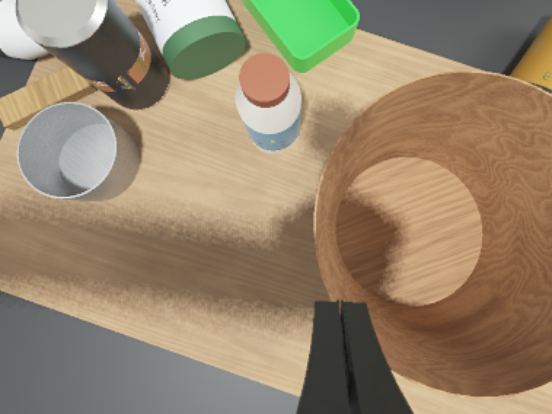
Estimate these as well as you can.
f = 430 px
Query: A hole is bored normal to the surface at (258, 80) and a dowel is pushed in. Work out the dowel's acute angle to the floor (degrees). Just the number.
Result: 90
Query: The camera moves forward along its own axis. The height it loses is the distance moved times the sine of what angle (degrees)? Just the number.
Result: 85
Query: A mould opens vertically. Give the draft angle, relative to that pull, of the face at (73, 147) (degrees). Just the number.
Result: 88
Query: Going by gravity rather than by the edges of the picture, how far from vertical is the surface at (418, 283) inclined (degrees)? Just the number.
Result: 90
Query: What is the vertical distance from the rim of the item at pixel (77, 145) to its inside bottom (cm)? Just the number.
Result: 5.1
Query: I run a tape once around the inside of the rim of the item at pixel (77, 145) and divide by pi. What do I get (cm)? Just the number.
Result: 7.0
